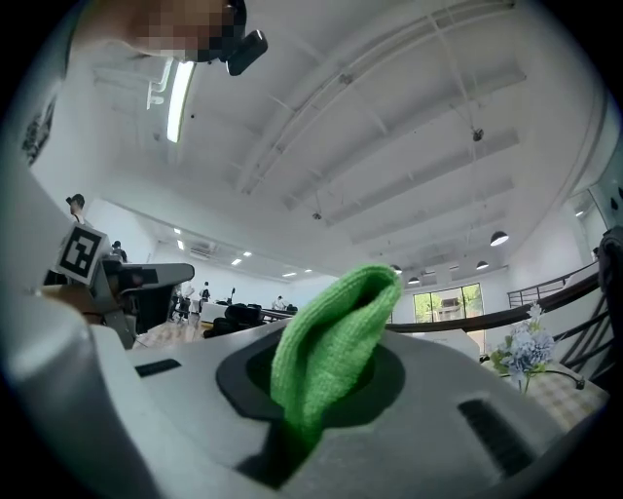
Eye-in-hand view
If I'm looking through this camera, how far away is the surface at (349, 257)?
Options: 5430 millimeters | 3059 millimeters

5430 millimeters

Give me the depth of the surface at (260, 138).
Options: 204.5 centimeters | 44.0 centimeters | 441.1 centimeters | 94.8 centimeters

204.5 centimeters

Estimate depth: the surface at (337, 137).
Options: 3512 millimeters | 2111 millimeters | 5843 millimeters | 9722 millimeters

2111 millimeters

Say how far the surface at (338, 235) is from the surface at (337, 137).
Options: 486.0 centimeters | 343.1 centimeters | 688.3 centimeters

343.1 centimeters

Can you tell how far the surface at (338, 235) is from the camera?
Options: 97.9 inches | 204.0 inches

204.0 inches

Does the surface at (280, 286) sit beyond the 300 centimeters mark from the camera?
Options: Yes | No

Yes

